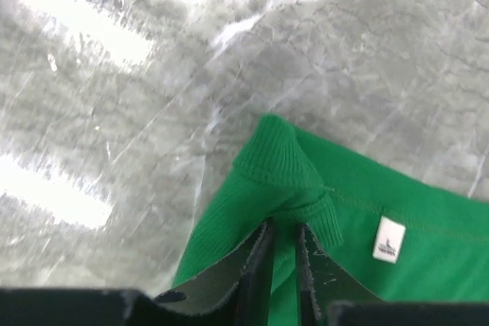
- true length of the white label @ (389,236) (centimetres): 2
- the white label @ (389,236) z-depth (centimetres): 18
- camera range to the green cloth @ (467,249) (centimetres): 19
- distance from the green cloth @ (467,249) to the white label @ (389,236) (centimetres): 5
